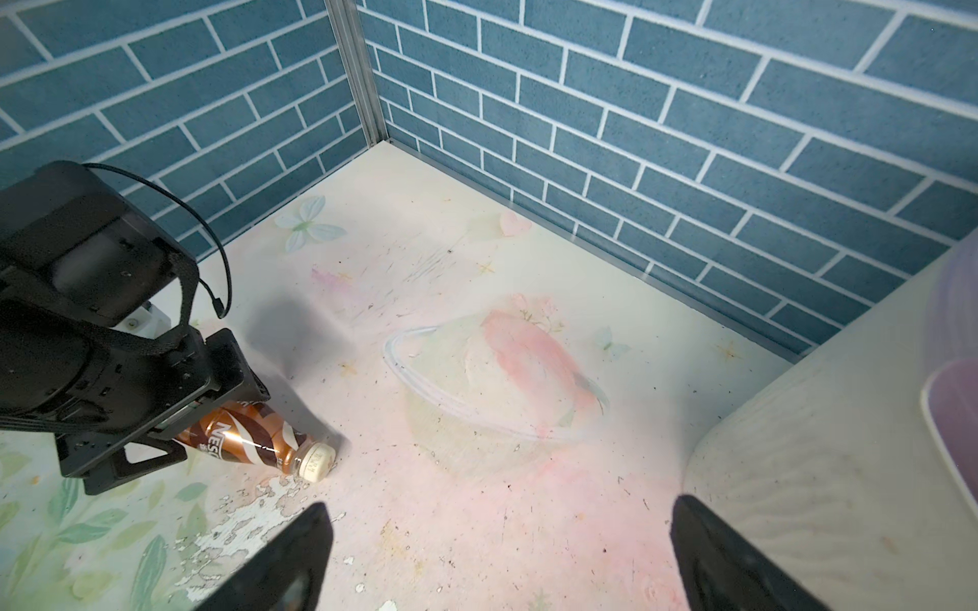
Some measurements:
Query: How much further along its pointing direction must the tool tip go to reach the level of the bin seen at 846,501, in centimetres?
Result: The bin seen at 846,501 is 6.0 cm ahead.
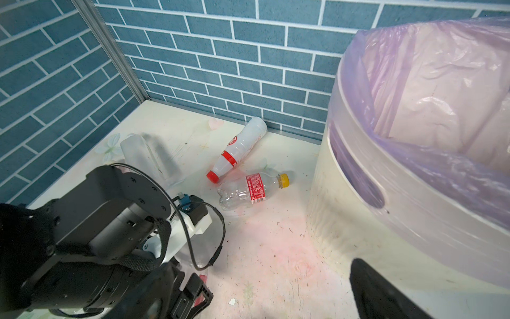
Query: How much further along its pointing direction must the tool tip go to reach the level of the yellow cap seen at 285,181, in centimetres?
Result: The yellow cap seen at 285,181 is 29.7 cm ahead.
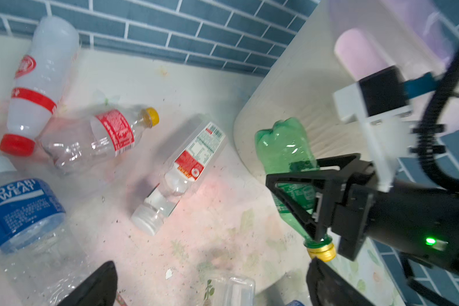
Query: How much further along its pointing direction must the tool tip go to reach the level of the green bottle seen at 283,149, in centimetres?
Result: The green bottle seen at 283,149 is 14.0 cm ahead.
